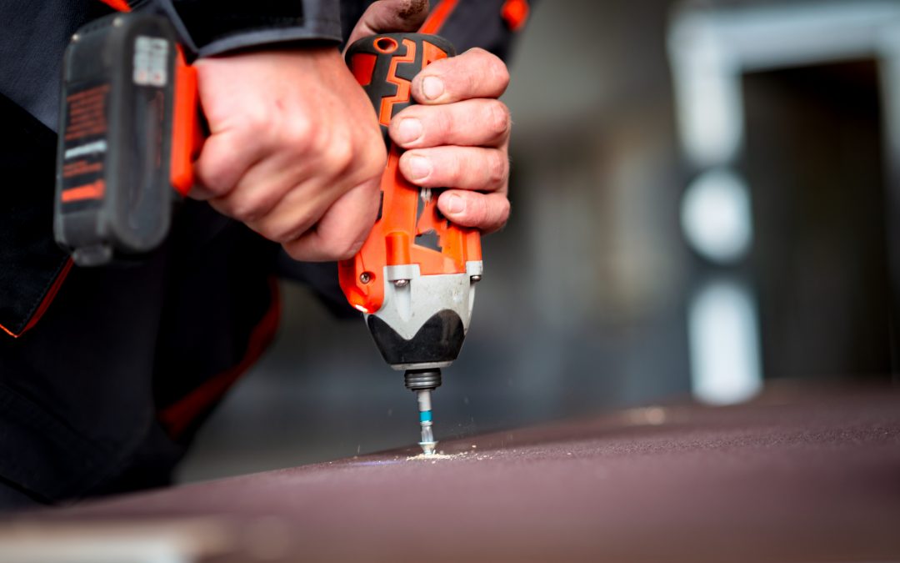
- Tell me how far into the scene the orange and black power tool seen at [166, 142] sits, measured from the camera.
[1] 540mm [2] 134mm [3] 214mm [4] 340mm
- 1
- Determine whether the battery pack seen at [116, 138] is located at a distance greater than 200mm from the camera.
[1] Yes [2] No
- 1
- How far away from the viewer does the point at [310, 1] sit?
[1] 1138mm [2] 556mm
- 2
